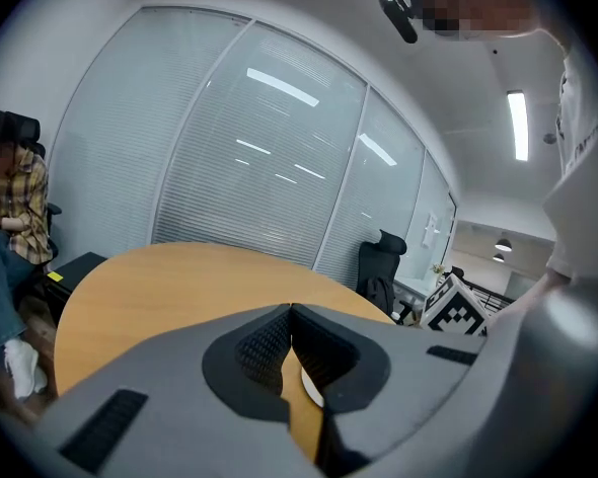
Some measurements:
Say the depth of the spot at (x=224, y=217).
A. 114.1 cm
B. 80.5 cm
B.
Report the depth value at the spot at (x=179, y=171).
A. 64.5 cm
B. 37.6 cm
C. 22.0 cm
A.
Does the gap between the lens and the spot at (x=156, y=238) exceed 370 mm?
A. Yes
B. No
A.
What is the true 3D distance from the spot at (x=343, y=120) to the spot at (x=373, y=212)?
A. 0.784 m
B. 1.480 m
A.
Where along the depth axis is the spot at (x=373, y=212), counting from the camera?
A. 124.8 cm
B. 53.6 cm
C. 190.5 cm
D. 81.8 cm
A.
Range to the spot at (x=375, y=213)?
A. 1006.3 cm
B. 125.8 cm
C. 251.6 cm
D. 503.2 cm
B.
